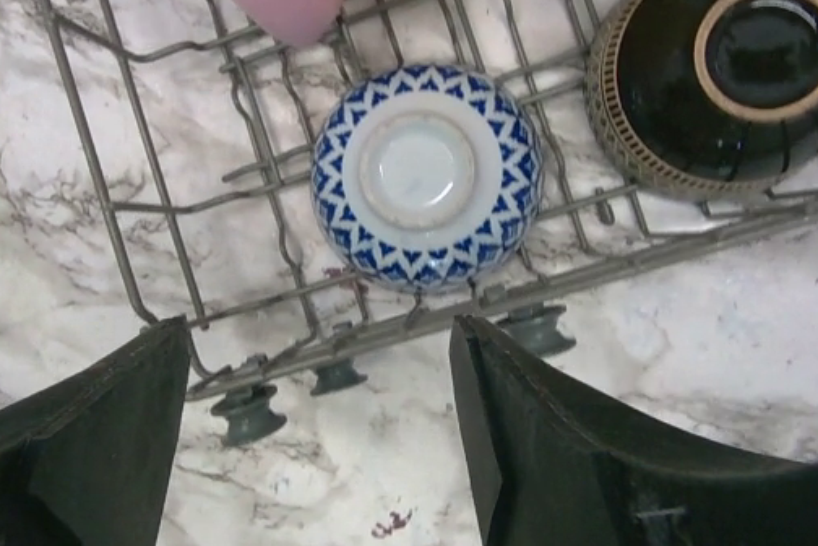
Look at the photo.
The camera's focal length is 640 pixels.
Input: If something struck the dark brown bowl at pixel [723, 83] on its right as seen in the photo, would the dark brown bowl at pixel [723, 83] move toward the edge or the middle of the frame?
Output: the middle
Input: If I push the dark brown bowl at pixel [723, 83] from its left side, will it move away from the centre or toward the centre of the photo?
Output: away from the centre
